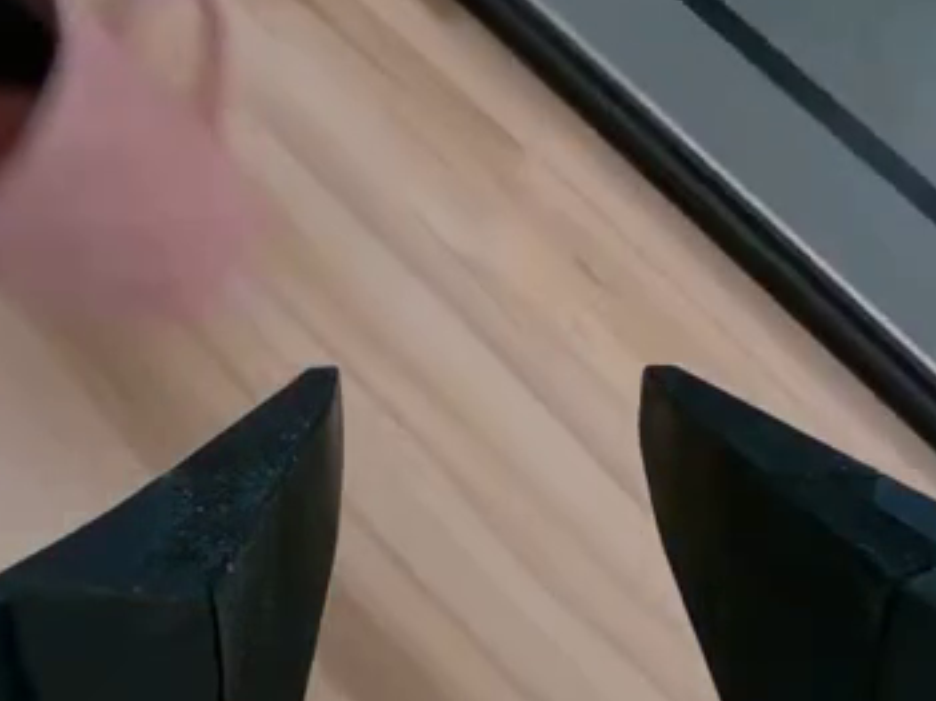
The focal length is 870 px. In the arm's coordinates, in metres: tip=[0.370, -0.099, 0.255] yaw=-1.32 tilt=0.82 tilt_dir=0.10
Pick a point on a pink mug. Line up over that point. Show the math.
Pink mug: pixel (57, 190)
Where the gripper would land: (345, 581)
Offset right in the picture ≈ -0.092 m
Offset up in the picture ≈ 0.081 m
Picture right, in the arm's axes = (cos(yaw), sin(yaw)) = (cos(-1.32), sin(-1.32)) = (0.248, -0.969)
Picture up, in the arm's axes = (-sin(yaw), cos(yaw)) = (0.969, 0.248)
Move = offset right × picture right + offset up × picture up = -0.092 × (0.248, -0.969) + 0.081 × (0.969, 0.248) = (0.056, 0.109) m
New position = tip + move = (0.370, -0.099) + (0.056, 0.109) = (0.426, 0.010) m
Length of the move = √(0.056² + 0.109²) = 0.123 m
Lined up before moving (within 0.02 m)? 0.123 ≥ 0.02, so no
